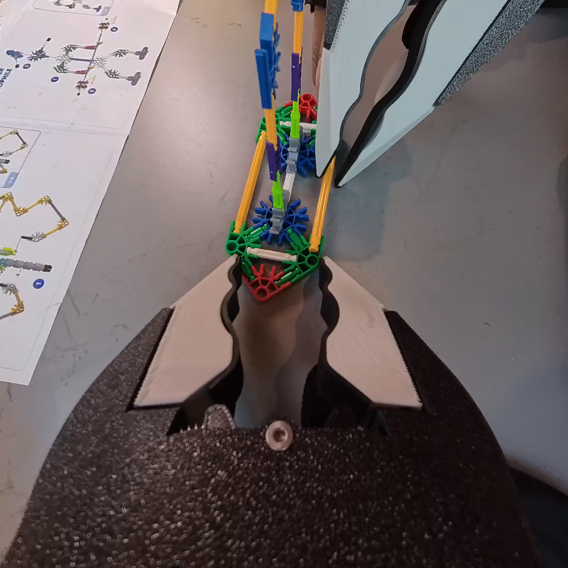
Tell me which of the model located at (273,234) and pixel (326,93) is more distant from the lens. model located at (273,234)
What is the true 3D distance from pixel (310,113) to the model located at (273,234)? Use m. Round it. 0.10
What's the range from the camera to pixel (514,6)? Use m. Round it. 0.10
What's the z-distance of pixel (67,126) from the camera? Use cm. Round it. 19
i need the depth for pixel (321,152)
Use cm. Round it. 15
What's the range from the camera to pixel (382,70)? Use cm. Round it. 21
